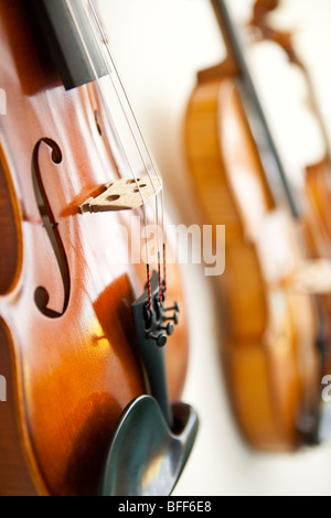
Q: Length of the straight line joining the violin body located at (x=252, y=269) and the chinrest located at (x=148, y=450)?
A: My estimate is 26.4 cm.
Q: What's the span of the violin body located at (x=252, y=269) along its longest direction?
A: I'd say 29.5 cm.
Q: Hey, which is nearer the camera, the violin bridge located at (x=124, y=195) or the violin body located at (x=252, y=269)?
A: The violin bridge is closer to the camera.
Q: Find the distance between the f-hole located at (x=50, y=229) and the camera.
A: Its depth is about 32.8 cm.
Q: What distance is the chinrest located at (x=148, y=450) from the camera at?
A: Maybe 34.3 cm.
